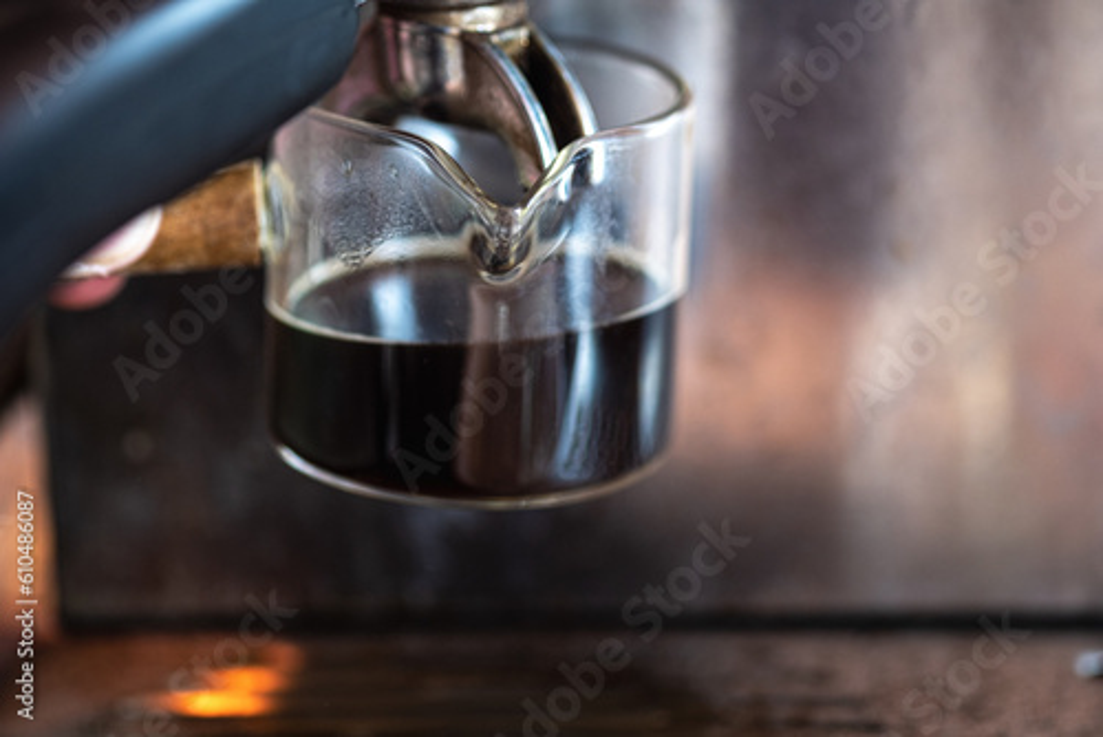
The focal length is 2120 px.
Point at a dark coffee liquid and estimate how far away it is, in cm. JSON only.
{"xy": [477, 380], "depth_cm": 31.4}
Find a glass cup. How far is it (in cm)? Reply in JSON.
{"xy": [479, 301], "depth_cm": 31.2}
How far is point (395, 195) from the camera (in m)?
0.30
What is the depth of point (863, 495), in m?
0.41
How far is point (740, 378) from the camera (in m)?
0.40
